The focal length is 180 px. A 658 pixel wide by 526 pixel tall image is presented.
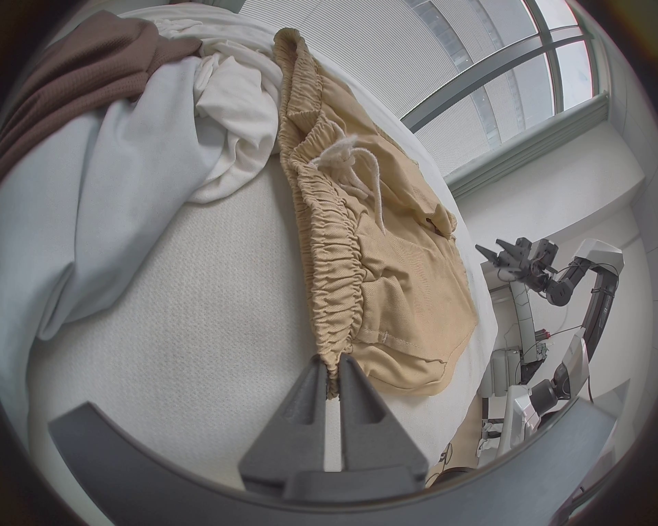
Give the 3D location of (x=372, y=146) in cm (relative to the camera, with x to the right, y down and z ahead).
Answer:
(4.1, -10.9, 14.4)

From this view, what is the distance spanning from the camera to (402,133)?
0.590m

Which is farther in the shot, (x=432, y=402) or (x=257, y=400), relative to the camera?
(x=432, y=402)

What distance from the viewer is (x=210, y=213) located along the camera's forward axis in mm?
85

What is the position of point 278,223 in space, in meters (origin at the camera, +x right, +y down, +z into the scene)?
(-0.033, -0.026, 0.111)

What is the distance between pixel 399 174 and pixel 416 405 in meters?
0.234

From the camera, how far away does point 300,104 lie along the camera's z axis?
0.108 metres

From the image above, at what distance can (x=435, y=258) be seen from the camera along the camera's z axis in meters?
0.245

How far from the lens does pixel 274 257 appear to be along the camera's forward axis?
10.1 centimetres

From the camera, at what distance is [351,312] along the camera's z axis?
0.291 feet

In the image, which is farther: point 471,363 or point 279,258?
point 471,363

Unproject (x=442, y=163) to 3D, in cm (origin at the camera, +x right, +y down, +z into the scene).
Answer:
(105.4, -93.1, 133.5)

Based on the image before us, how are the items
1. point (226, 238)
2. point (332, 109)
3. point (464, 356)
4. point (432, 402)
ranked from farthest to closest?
point (464, 356)
point (432, 402)
point (332, 109)
point (226, 238)

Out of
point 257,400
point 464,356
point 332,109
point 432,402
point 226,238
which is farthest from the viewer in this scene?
point 464,356

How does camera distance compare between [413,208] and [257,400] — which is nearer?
[257,400]

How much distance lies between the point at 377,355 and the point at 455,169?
2.014 meters

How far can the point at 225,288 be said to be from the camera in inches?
3.07

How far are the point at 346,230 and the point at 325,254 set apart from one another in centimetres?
2.0

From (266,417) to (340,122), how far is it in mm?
211

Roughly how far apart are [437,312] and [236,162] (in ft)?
0.865

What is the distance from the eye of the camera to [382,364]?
0.318ft

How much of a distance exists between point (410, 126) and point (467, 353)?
1479 mm

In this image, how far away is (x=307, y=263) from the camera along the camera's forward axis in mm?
100
